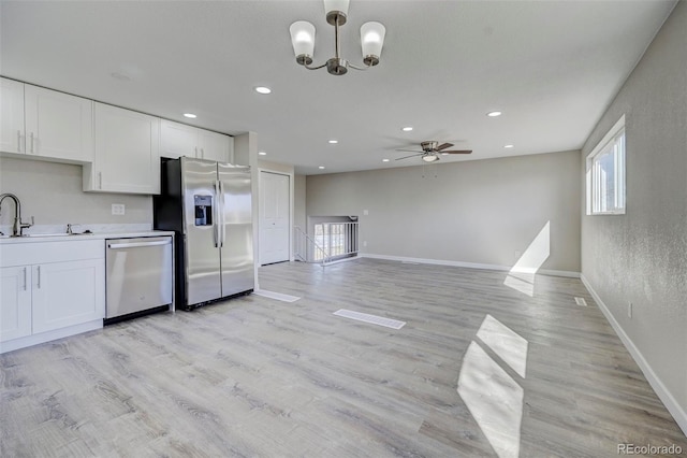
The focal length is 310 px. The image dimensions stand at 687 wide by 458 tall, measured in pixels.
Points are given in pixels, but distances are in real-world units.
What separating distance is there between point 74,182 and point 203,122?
5.28 ft

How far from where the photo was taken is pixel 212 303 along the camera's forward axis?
13.4 ft

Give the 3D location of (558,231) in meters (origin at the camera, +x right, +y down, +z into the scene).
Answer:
(4.26, 0.05, 6.04)

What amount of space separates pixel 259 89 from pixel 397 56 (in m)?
1.43

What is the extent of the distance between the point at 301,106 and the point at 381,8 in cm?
182

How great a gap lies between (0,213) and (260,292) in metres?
2.90

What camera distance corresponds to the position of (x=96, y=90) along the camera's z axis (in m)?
3.08

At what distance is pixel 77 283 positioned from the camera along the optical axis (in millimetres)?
3016

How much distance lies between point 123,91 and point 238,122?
130 cm

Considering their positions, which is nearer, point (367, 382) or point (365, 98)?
point (367, 382)

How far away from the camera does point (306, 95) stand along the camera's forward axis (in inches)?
126

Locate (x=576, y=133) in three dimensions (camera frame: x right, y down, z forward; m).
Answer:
(3.55, -1.44, 4.65)

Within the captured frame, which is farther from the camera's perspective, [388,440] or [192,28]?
[192,28]

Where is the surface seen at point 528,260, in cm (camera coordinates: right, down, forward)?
(385, 66, 635)

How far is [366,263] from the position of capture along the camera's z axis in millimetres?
7434

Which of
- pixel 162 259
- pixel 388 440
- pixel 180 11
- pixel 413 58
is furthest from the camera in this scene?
pixel 162 259

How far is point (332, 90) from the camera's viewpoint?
3.07 m

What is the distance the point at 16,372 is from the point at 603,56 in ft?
16.9

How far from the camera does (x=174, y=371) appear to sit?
7.63 feet

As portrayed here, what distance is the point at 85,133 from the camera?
3262 mm

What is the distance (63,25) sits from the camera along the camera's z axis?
205cm

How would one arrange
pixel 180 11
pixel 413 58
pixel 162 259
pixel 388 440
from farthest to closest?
pixel 162 259 → pixel 413 58 → pixel 180 11 → pixel 388 440

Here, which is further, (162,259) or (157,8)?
(162,259)
